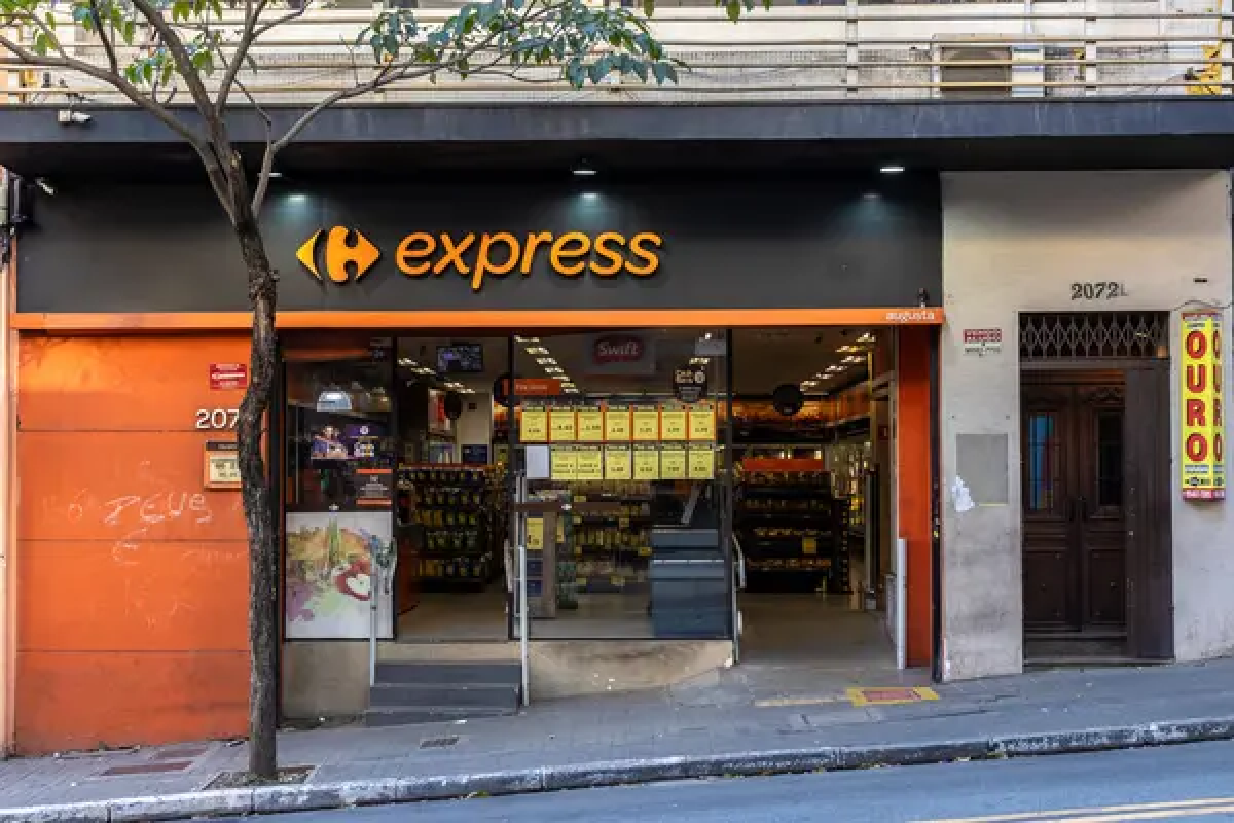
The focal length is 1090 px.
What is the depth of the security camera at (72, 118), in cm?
911.7
